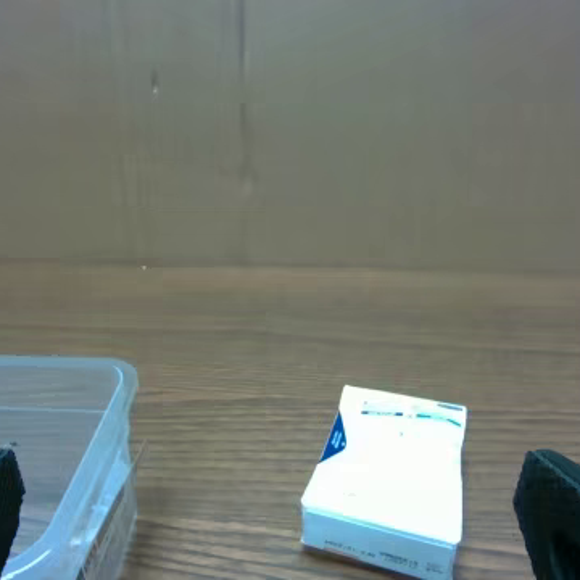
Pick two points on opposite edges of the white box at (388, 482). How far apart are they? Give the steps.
Actual size: about 7.8 cm
Endpoints: (315, 469), (461, 495)
Apparent size = sqrt((461 - 315)^2 + (495 - 469)^2) = 148 px
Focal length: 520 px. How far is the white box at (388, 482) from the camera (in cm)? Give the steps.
Distance from the camera = focal length * actual size / apparent size = 520 * 7.8 / 148 = 27.4 cm
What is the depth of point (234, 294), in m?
0.584
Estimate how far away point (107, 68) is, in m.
0.587
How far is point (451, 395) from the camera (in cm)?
41.0
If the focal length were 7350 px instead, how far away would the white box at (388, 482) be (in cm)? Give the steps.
Distance from the camera = focal length * actual size / apparent size = 7350 * 7.8 / 148 = 387.4 cm
